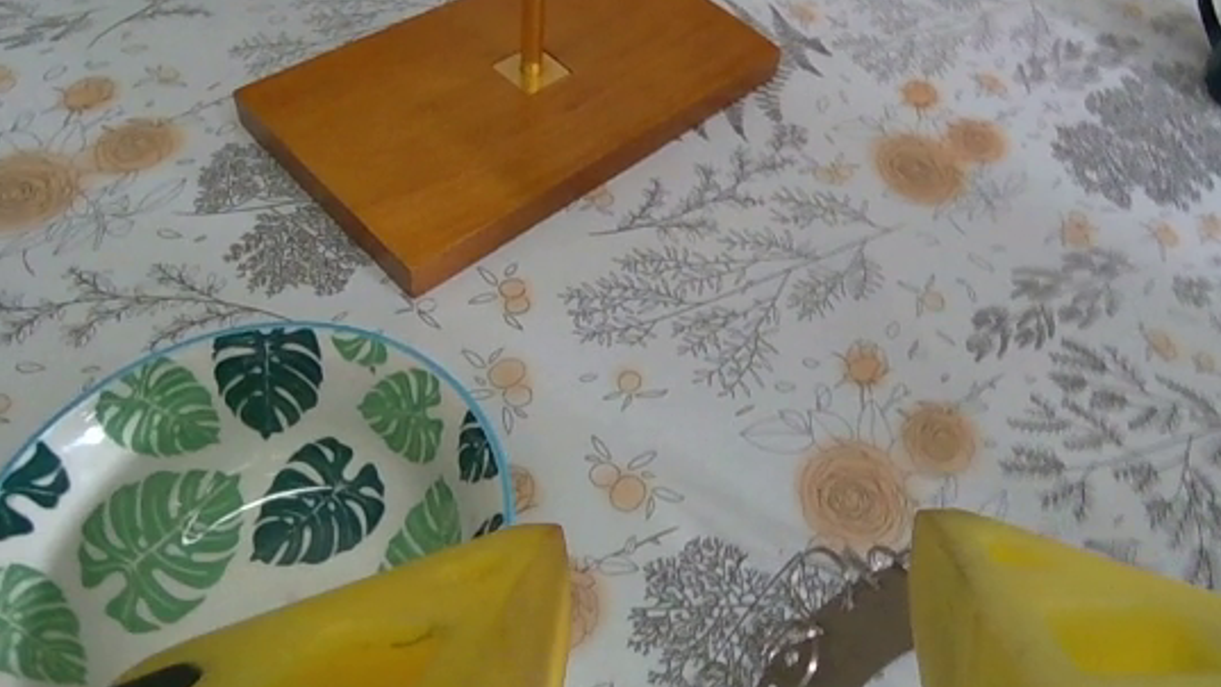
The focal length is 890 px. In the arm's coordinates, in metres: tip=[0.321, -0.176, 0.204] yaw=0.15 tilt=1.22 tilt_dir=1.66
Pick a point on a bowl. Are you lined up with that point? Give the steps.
Bowl: at (217, 474)
Going straight down, the gripper lands: below the picture
Error right in the picture ~ -0.126 m
Error up in the picture ~ 0.086 m
Picture right, in the arm's axes = (cos(yaw), sin(yaw)) = (cos(0.15), sin(0.15)) = (0.989, 0.149)
Picture up, in the arm's axes = (-sin(yaw), cos(yaw)) = (-0.149, 0.989)
Move = error right * picture right + error up * picture up = -0.126 * (0.989, 0.149) + 0.086 * (-0.149, 0.989) = (-0.137, 0.066) m
New position = tip + move = (0.321, -0.176) + (-0.137, 0.066) = (0.184, -0.110) m
Length of the move = sqrt((-0.137)**2 + 0.066**2) = 0.152 m
Lined up (within 0.02 m)? 0.152 >= 0.02, so no
